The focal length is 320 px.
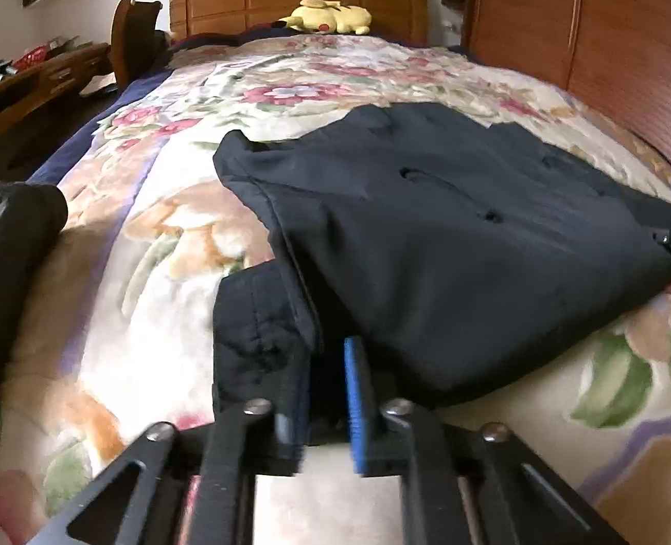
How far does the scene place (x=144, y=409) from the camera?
0.409 ft

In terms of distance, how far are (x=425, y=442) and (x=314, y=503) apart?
0.232 feet

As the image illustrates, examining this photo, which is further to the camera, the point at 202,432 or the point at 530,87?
the point at 530,87

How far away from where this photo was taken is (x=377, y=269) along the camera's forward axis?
0.435ft

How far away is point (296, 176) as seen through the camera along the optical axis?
218 millimetres

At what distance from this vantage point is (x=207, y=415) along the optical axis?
0.127 m

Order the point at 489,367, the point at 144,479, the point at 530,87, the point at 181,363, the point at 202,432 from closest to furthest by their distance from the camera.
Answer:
the point at 144,479, the point at 202,432, the point at 489,367, the point at 181,363, the point at 530,87

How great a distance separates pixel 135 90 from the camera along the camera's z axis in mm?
634

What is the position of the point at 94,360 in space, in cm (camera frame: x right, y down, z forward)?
(-13.8, 5.1, 13.9)

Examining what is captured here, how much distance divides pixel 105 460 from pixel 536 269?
0.759ft

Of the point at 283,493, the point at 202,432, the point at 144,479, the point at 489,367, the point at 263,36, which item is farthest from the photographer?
the point at 263,36

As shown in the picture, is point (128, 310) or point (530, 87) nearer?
point (128, 310)

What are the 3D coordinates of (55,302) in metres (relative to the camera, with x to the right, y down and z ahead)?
(-0.203, 0.022, 0.164)

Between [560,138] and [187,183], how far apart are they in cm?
64.5

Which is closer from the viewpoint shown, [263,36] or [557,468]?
[557,468]

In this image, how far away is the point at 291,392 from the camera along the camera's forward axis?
0.272 feet

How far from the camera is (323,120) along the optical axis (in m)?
0.402

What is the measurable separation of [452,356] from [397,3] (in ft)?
6.282

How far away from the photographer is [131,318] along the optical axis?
164 millimetres

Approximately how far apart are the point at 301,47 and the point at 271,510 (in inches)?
54.68

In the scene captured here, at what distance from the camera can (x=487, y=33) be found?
1.090 metres

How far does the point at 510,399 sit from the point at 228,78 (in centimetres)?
81.0

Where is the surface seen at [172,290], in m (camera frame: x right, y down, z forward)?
(-0.102, 0.012, 0.182)
